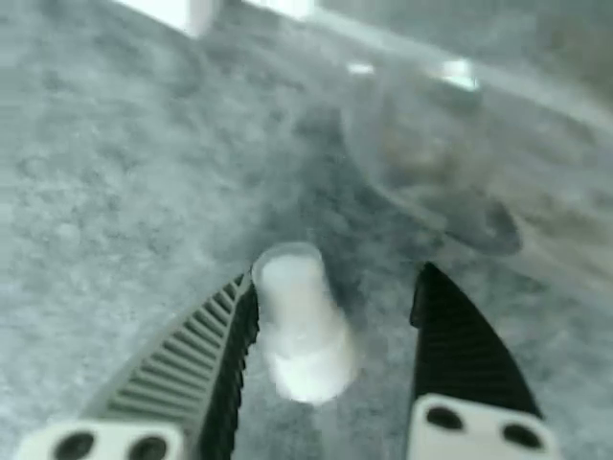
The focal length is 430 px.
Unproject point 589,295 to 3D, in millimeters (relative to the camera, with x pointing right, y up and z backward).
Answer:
(80, -18, -122)

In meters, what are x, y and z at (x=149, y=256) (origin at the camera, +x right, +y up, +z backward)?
(-0.044, -0.007, -0.123)

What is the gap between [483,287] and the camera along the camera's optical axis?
4.83 inches

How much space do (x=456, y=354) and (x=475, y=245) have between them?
1.39 inches

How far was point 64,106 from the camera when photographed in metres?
0.101

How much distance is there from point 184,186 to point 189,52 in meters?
0.033

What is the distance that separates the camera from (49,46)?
0.308 ft

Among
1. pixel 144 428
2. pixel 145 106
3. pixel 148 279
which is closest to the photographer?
pixel 144 428

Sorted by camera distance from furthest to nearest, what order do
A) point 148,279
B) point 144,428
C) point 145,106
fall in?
point 148,279 > point 145,106 > point 144,428

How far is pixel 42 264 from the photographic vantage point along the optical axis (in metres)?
0.126

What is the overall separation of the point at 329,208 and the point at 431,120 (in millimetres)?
32

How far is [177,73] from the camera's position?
0.095 m

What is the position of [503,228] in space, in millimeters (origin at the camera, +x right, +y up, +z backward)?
(51, 1, -111)

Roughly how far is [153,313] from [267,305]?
42 mm

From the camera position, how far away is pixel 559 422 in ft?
0.509

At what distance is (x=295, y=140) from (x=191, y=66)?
28 millimetres

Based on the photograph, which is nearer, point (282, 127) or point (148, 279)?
point (282, 127)

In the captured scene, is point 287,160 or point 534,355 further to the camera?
point 534,355

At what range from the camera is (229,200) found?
0.112 m

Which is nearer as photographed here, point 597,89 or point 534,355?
point 597,89

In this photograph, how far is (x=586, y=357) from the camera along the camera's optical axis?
13.6 centimetres

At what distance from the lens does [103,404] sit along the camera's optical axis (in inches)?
3.15
